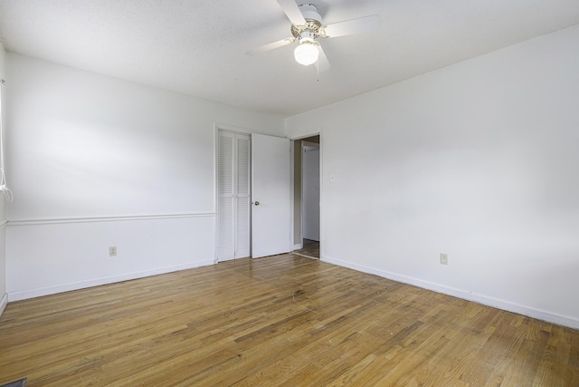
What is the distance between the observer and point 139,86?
339 centimetres

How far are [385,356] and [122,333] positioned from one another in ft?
6.52

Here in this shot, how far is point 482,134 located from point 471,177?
43 centimetres

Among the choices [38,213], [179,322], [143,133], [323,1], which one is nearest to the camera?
[323,1]

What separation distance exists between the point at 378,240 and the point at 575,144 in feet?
6.70

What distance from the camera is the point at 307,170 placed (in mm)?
6406

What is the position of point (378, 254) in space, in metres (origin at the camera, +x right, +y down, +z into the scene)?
(1.17, 0.80, 3.50)

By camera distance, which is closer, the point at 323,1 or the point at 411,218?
the point at 323,1

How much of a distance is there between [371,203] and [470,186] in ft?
3.83

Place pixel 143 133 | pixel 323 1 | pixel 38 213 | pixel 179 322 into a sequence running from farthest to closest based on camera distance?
pixel 143 133, pixel 38 213, pixel 179 322, pixel 323 1

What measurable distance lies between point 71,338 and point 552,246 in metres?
3.96

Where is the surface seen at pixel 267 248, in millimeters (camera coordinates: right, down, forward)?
(-380, 946, 4551)

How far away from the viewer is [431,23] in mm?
2152

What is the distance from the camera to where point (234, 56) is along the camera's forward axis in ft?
8.86

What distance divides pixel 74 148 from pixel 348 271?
3.67 meters

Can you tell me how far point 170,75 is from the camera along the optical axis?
3.14m

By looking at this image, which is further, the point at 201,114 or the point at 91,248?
the point at 201,114

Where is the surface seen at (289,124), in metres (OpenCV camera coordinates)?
(-0.01, -1.27, 4.92)

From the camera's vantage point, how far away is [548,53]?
2.29 m

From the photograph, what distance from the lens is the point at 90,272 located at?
10.00 ft

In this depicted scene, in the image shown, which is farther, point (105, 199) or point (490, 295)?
point (105, 199)

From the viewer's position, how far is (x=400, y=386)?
4.98ft

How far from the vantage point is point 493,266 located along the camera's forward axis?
258cm
